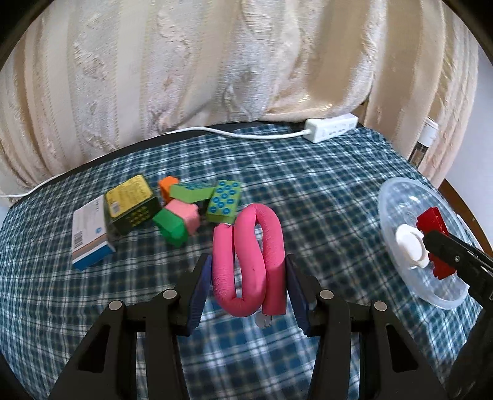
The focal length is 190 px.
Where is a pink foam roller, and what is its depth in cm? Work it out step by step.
Position in the image: (262, 270)
Edge pixels: (212, 261), (284, 259)
Size in pixels = sqrt((284 - 212)**2 + (261 - 259)**2) = 72 px
Real size ~ 4.4 cm
Depth = focal length * real size / size in pixels = 190 * 4.4 / 72 = 11.6 cm
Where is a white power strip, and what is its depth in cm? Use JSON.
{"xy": [327, 128], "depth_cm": 34.7}
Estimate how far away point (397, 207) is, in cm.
23.9
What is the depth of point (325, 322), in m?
0.06
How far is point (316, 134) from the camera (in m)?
0.34
